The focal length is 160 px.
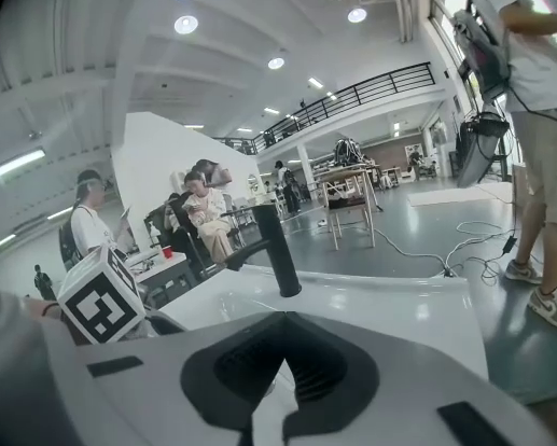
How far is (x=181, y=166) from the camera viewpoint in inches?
142.14

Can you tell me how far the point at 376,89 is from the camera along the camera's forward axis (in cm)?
375.5

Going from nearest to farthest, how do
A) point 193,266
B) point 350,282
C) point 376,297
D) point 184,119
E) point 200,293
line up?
point 376,297, point 350,282, point 200,293, point 193,266, point 184,119

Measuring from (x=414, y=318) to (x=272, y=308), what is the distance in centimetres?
23.2

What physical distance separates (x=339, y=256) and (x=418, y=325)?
50.61 inches

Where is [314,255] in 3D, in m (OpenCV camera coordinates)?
(0.349, 0.324, 1.561)

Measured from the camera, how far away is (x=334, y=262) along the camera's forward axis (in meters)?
1.305

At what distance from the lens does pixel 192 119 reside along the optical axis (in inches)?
246.01

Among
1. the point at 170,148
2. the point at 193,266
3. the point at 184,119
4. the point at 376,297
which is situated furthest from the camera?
the point at 184,119

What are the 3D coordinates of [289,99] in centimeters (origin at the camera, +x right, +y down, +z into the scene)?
(39.2, -530.4, 612.3)

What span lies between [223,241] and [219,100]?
24.155ft

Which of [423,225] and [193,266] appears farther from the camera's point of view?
[193,266]

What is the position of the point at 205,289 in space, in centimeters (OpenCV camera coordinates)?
(-21.6, 19.1, 43.8)

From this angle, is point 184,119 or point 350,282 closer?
point 350,282

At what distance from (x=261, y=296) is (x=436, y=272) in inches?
43.19

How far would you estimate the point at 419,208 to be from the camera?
181.1 cm

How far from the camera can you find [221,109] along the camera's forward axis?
6.417 m

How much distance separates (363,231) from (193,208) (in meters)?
1.815

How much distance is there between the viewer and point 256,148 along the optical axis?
277.98 inches

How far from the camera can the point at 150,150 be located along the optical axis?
3.046 m

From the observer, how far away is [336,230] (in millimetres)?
2035

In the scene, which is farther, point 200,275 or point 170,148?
point 170,148

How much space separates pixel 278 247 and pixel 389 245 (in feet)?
4.494
